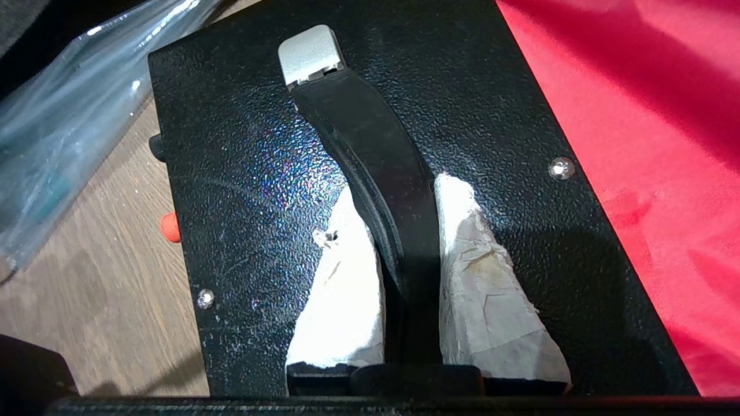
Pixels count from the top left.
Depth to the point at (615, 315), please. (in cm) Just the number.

13.4

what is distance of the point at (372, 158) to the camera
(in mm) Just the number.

104

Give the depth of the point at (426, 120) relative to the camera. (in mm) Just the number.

160

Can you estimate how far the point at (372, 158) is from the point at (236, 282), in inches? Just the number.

3.7

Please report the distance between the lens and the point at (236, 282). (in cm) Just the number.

16.1

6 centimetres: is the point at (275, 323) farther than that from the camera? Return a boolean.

true

